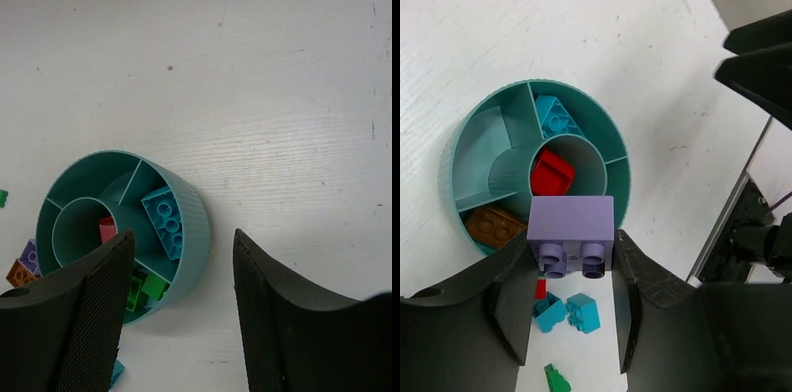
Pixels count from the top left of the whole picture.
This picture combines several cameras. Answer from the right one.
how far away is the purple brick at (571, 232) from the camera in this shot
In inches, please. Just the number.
4.6

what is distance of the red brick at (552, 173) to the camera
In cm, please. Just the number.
25.3

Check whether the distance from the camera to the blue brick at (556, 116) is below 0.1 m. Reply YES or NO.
NO

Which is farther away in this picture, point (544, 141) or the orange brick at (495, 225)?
orange brick at (495, 225)

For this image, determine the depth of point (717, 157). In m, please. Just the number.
0.504

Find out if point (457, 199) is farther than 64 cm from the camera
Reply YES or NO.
NO

